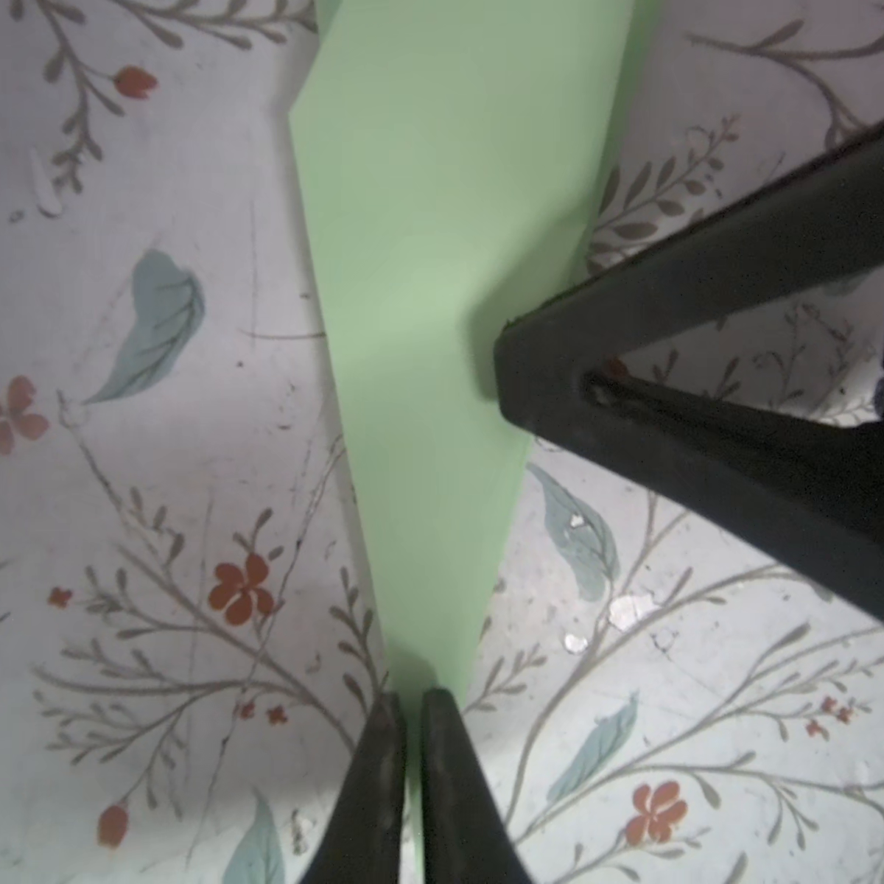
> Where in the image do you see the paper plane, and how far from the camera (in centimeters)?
(x=425, y=306), 9 cm
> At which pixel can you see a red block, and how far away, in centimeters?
I don't see a red block.
